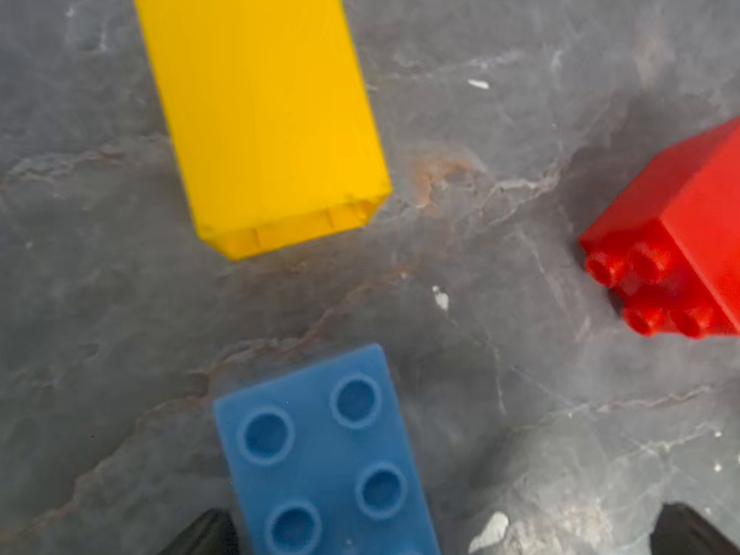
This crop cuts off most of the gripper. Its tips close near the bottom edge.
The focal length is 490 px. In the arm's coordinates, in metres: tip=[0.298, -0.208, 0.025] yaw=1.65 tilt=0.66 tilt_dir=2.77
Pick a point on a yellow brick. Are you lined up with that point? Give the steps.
Yellow brick: at (263, 105)
Going straight down, the gripper lands at: (442, 545)
Error right in the picture ≈ -0.035 m
Error up in the picture ≈ 0.075 m
Picture right, in the arm's axes = (cos(yaw), sin(yaw)) = (cos(1.65), sin(1.65)) = (-0.079, 0.997)
Picture up, in the arm's axes = (-sin(yaw), cos(yaw)) = (-0.997, -0.079)
Move = error right * picture right + error up * picture up = -0.035 * (-0.079, 0.997) + 0.075 * (-0.997, -0.079) = (-0.072, -0.041) m
New position = tip + move = (0.298, -0.208) + (-0.072, -0.041) = (0.226, -0.249) m
Distance to move = sqrt((-0.072)^2 + (-0.041)^2) = 0.083 m
Lined up (within 0.02 m)? 0.083 >= 0.02, so no
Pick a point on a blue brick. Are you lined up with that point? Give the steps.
Blue brick: at (344, 524)
Going straight down, the gripper lands at: (442, 545)
Error right in the picture ≈ -0.020 m
Error up in the picture ≈ 0.010 m
Picture right, in the arm's axes = (cos(yaw), sin(yaw)) = (cos(1.65), sin(1.65)) = (-0.079, 0.997)
Picture up, in the arm's axes = (-sin(yaw), cos(yaw)) = (-0.997, -0.079)
Move = error right * picture right + error up * picture up = -0.020 * (-0.079, 0.997) + 0.010 * (-0.997, -0.079) = (-0.008, -0.021) m
New position = tip + move = (0.298, -0.208) + (-0.008, -0.021) = (0.290, -0.229) m
Distance to move = sqrt((-0.008)^2 + (-0.021)^2) = 0.022 m
Lined up (within 0.02 m)? 0.022 >= 0.02, so no
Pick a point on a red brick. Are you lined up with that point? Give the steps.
Red brick: at (712, 224)
Going straight down, the gripper lands at: (442, 545)
Error right in the picture ≈ 0.056 m
Error up in the picture ≈ 0.061 m
Picture right, in the arm's axes = (cos(yaw), sin(yaw)) = (cos(1.65), sin(1.65)) = (-0.079, 0.997)
Picture up, in the arm's axes = (-sin(yaw), cos(yaw)) = (-0.997, -0.079)
Move = error right * picture right + error up * picture up = 0.056 * (-0.079, 0.997) + 0.061 * (-0.997, -0.079) = (-0.065, 0.051) m
New position = tip + move = (0.298, -0.208) + (-0.065, 0.051) = (0.233, -0.157) m
Distance to move = sqrt((-0.065)^2 + 0.051^2) = 0.083 m
Lined up (within 0.02 m)? 0.083 >= 0.02, so no
